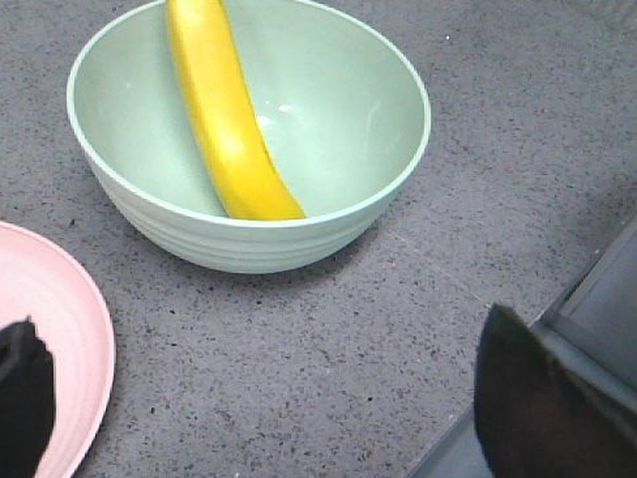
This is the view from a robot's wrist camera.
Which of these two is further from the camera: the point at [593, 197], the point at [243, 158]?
point at [593, 197]
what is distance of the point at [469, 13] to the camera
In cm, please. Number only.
61.2
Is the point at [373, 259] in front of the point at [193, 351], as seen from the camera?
No.
